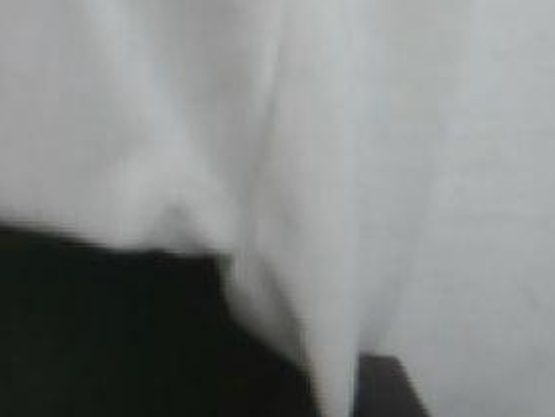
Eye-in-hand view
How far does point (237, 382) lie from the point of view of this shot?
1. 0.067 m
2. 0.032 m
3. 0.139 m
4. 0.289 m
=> 3
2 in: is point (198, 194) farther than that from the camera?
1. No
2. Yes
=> 2
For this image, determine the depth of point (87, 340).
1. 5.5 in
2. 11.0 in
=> 1
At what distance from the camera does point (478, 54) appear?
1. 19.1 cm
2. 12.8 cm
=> 2
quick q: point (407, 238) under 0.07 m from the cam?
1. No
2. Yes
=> 1
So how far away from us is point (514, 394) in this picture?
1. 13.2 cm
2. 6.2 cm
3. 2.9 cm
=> 1
